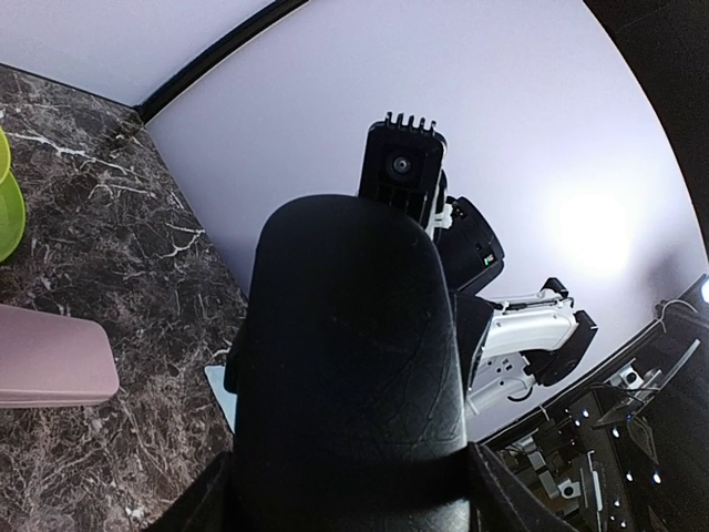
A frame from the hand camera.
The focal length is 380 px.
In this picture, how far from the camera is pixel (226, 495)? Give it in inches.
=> 3.0 inches from the camera.
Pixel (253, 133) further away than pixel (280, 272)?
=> Yes.
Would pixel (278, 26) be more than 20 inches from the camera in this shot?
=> Yes.
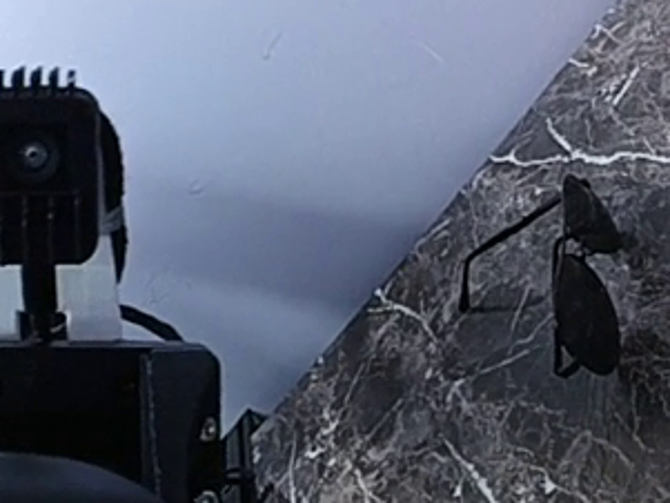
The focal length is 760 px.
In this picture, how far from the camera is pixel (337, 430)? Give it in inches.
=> 23.3 inches from the camera.
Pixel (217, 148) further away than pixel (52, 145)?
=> Yes.
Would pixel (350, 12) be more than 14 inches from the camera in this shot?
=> Yes.
